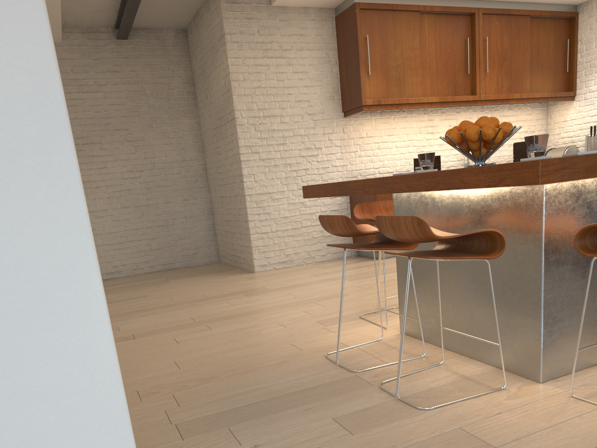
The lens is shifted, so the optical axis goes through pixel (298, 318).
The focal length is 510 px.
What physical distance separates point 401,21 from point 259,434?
5.38 meters

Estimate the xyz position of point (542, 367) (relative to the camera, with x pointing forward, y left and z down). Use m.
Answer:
(2.15, -1.03, 0.20)

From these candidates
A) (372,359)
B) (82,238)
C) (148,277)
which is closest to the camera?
(82,238)

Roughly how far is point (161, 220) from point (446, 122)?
3.98m

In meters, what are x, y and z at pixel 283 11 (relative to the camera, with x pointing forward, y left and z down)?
(5.49, 0.17, -3.32)

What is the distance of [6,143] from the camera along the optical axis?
109cm

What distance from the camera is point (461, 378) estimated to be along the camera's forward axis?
2.31 m

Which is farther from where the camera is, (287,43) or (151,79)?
(151,79)

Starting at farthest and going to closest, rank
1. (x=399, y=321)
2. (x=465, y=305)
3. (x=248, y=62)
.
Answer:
1. (x=248, y=62)
2. (x=399, y=321)
3. (x=465, y=305)

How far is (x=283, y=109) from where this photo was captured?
5.70 m

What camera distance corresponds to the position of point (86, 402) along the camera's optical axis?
49.7 inches

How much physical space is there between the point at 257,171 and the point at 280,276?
1.24m

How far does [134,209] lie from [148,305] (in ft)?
8.21

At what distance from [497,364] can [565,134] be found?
6.13 m

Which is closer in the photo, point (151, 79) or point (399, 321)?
point (399, 321)

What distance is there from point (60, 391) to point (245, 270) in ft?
16.5

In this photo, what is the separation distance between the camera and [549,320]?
211cm

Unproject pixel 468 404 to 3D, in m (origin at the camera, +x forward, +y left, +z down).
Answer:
(2.05, -0.68, 0.34)

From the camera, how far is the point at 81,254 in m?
1.20

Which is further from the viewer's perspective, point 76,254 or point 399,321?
point 399,321

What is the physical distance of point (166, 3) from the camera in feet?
18.6

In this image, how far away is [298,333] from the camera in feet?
10.8

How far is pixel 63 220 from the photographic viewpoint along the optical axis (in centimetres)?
117
